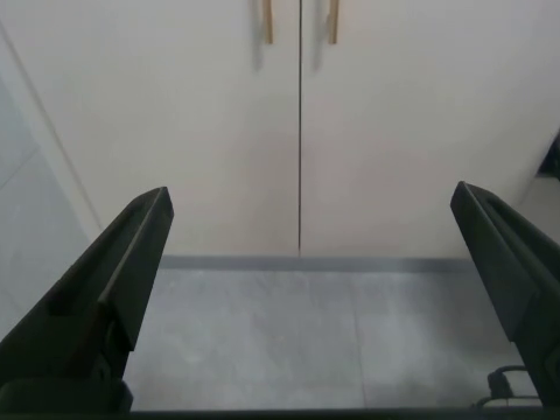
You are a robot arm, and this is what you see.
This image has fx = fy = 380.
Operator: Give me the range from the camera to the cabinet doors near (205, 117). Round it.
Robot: 61 cm
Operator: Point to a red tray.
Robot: I can't spot any red tray.
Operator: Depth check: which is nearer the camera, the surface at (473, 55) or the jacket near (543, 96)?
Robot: I can't spot any jacket.
